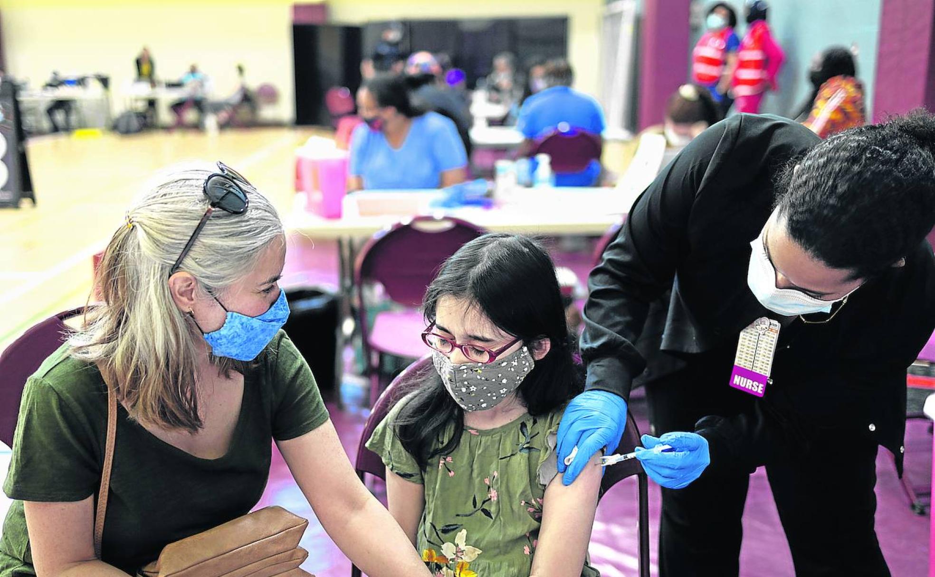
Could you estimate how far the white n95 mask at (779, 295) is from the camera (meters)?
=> 1.493 m.
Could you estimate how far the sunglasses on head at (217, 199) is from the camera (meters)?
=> 1.399 m.
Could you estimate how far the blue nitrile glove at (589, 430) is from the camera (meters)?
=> 1.508 m.
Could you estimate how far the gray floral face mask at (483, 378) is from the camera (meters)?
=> 1.543 m.
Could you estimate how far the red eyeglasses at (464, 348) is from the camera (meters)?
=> 1.548 m.
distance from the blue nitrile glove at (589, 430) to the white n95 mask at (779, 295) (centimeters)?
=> 27.4 cm.
